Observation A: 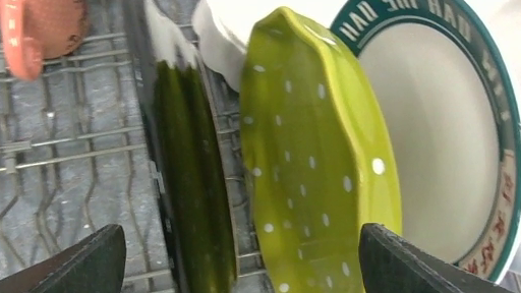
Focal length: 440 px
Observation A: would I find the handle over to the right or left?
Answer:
left
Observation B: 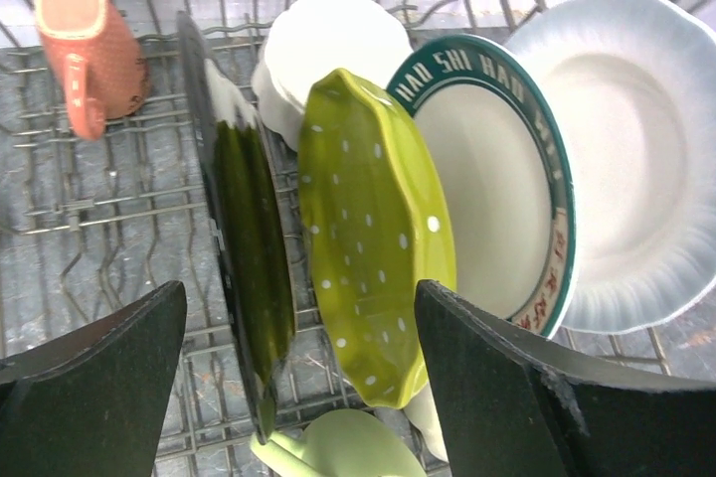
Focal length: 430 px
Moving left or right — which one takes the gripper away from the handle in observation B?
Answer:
right
